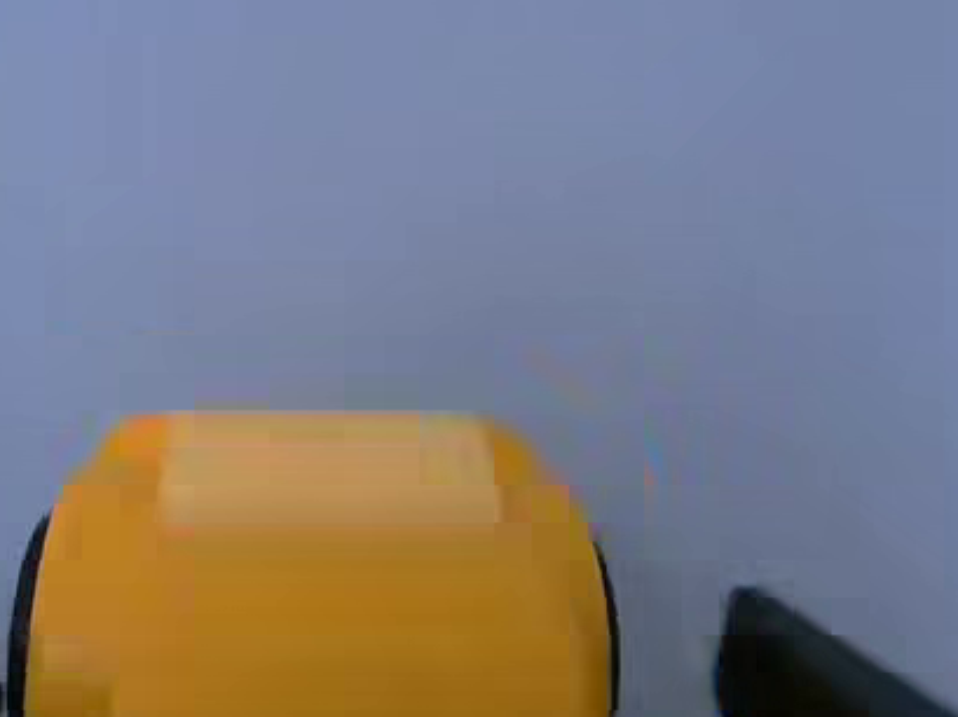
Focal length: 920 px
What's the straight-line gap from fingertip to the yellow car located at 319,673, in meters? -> The yellow car located at 319,673 is 0.027 meters away.
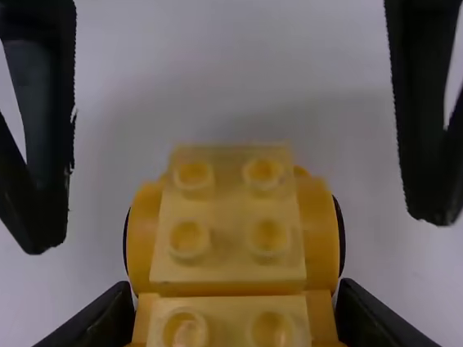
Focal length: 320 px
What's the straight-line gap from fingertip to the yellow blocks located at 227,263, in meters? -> The yellow blocks located at 227,263 is 0.033 meters away.
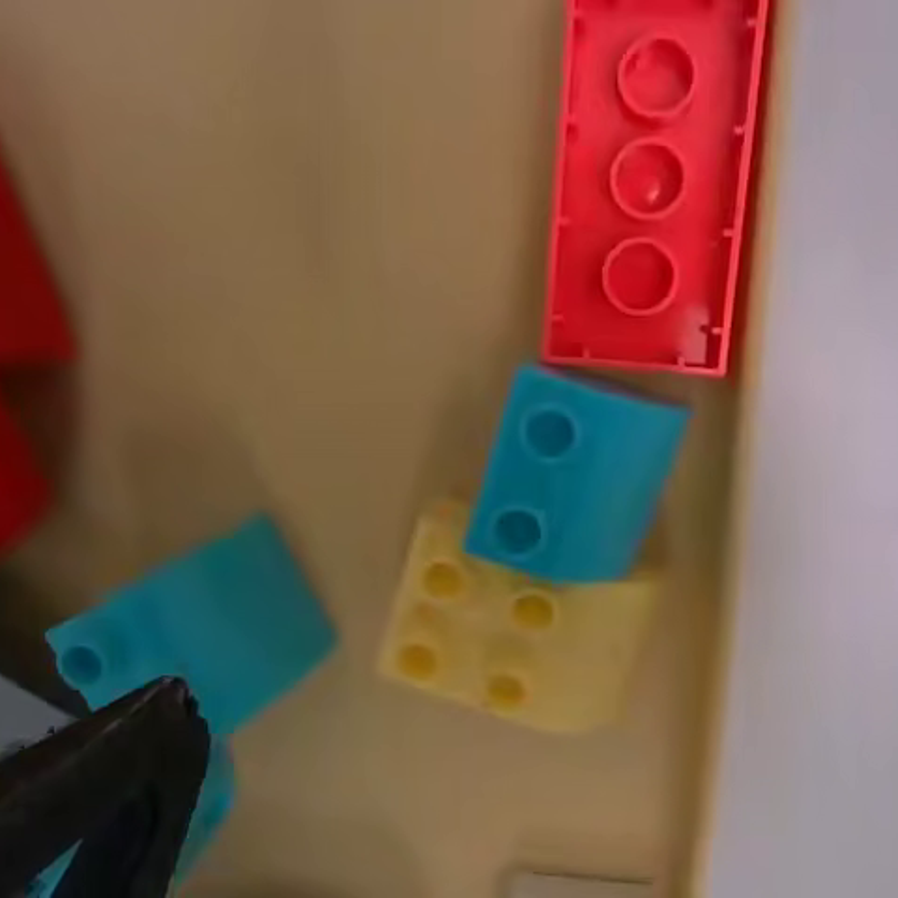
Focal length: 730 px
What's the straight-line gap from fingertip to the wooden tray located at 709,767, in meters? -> The wooden tray located at 709,767 is 0.077 meters away.
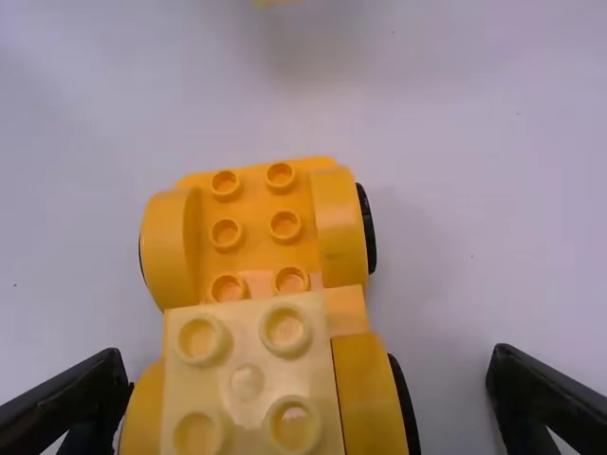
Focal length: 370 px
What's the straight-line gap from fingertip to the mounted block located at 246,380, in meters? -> The mounted block located at 246,380 is 0.032 meters away.
